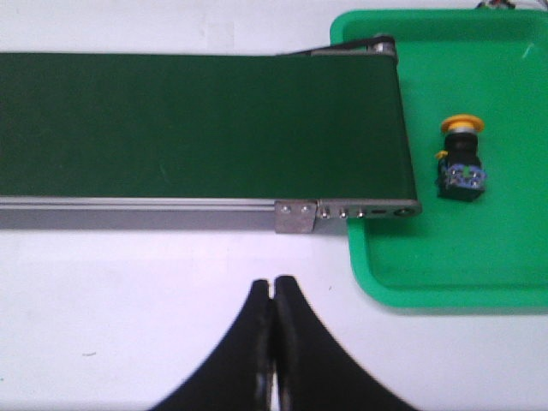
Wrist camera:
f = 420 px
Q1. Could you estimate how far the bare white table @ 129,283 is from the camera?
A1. Approx. 359 mm

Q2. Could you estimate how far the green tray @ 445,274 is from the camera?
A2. Approx. 360 mm

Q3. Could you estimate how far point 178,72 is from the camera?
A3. Approx. 370 mm

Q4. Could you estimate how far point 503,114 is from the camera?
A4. Approx. 434 mm

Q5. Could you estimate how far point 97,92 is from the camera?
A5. Approx. 361 mm

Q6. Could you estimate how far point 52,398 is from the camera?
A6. Approx. 320 mm

